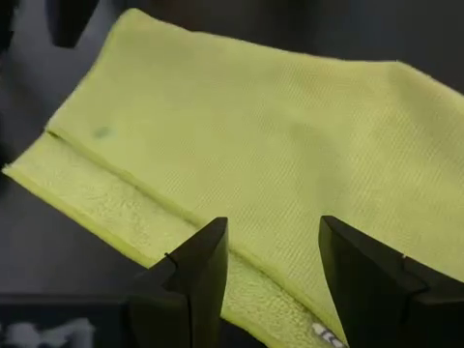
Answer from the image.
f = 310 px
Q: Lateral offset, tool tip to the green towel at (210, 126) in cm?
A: left by 3.1
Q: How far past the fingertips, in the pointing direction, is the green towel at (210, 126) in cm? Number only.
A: 9.9
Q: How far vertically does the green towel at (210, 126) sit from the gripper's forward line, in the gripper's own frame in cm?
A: up by 1.6
